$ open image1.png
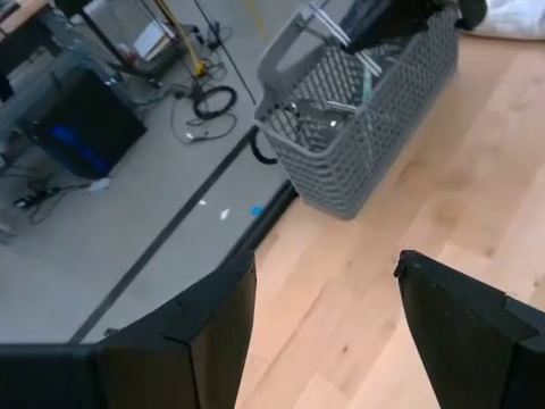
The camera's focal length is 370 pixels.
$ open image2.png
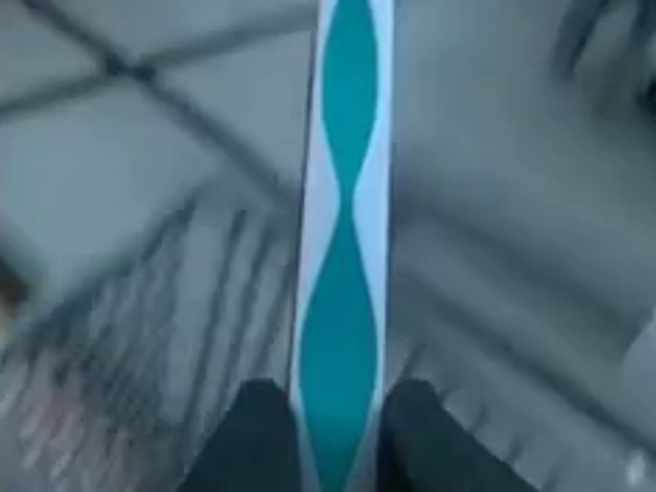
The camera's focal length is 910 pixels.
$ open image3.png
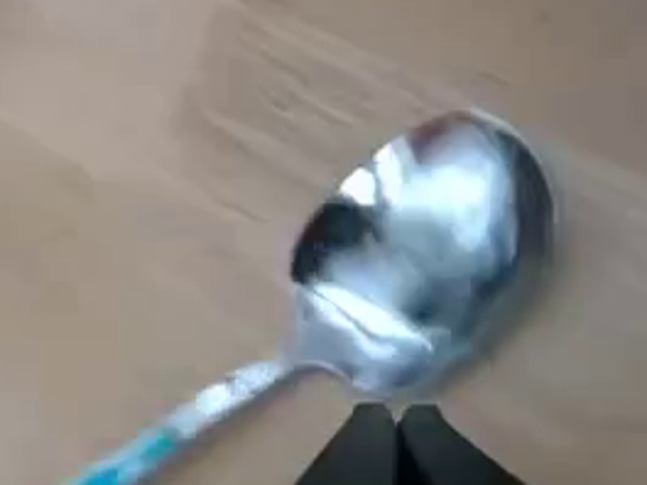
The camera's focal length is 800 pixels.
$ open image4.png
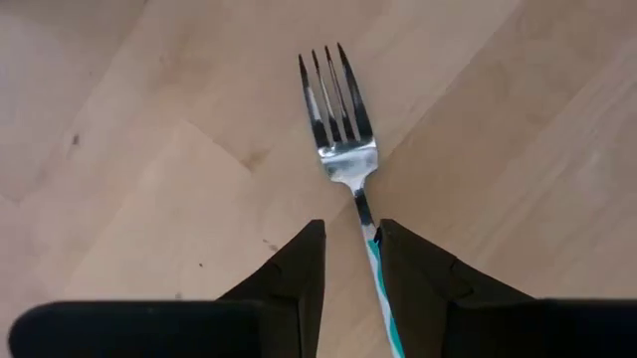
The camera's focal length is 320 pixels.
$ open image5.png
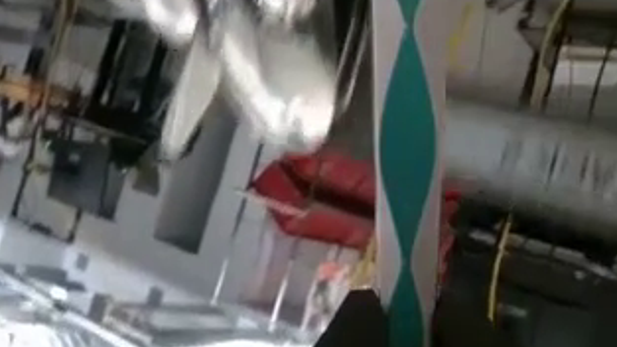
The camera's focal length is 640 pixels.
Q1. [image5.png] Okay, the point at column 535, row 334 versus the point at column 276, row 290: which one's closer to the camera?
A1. The nearer one is the point at column 535, row 334.

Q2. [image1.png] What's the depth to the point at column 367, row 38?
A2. It's about 36.7 cm away.

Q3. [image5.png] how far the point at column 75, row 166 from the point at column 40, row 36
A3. Approximately 80.3 cm.

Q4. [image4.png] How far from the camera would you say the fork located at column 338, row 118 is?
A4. The camera is 15.7 cm from the fork located at column 338, row 118.

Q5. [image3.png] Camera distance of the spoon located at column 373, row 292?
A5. That's 13.6 cm.

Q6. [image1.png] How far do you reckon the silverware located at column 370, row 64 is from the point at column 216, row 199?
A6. Around 144.5 cm, point to point.

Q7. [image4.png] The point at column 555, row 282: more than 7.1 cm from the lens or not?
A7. Yes.

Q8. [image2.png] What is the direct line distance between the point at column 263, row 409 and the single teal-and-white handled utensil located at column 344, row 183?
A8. Estimated: 2.7 cm.

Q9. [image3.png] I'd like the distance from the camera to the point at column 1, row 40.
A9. The depth is 19.2 cm.

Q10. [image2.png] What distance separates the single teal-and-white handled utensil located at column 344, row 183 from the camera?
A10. Its depth is about 10.3 cm.

